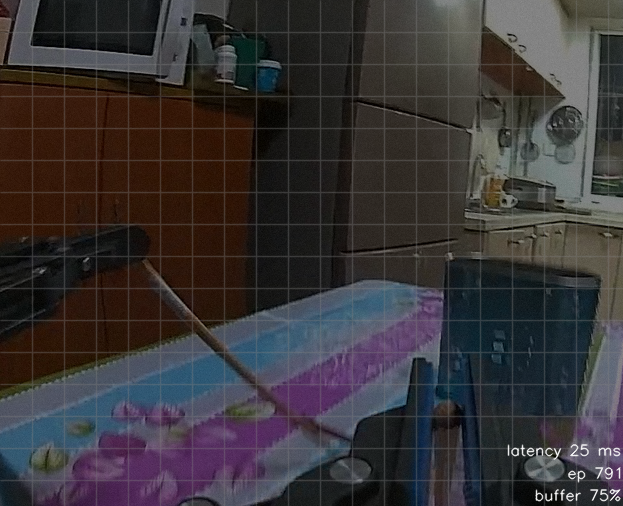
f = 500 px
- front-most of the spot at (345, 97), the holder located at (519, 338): the holder located at (519, 338)
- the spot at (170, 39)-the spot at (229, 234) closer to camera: the spot at (170, 39)
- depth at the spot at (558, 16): 283.6 cm
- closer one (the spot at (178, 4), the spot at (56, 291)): the spot at (56, 291)
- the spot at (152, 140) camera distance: 100.5 cm
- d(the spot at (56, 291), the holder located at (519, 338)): 37.2 cm
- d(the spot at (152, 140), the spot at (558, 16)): 302.6 cm
